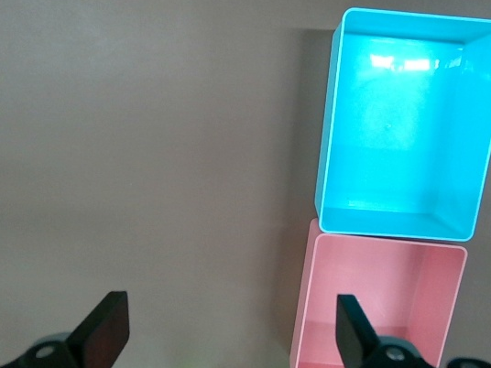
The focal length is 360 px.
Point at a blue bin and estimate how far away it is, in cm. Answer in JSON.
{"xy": [416, 80], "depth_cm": 59.1}
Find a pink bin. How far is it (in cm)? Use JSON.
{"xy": [404, 283], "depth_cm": 66.3}
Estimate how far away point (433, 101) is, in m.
0.60
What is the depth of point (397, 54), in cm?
58.2
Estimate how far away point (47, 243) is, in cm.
63.9
